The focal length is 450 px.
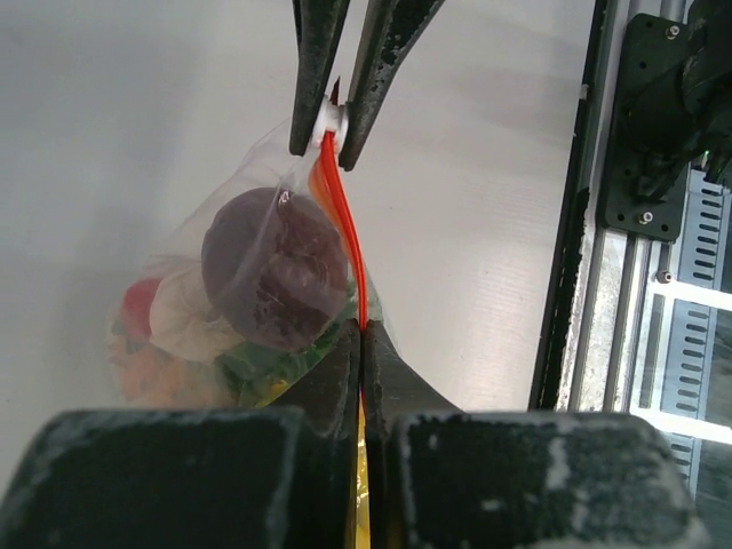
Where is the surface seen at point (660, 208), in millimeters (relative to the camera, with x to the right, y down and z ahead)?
(247, -57, 374)

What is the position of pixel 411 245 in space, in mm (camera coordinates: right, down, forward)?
(34, -24, 363)

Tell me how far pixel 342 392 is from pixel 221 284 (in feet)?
0.339

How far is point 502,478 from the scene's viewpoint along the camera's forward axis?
1.22 inches

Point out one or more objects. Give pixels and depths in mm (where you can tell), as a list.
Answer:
- slider [333, 120]: 126 mm
- zip [351, 229]

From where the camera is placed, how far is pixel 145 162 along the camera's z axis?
0.352 meters

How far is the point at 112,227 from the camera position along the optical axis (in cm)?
34.4

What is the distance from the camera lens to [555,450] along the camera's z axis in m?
0.032

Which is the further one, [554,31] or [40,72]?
[554,31]

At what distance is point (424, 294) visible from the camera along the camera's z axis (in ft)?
1.181

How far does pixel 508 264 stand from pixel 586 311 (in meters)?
0.076

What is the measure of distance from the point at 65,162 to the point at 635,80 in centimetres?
47.8

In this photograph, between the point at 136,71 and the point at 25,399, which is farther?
the point at 136,71

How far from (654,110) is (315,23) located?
13.41 inches

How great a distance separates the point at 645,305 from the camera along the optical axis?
37.3 cm

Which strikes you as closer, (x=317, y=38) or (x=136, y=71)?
(x=317, y=38)

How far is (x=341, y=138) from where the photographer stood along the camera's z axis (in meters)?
0.129

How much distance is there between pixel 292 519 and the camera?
0.117ft
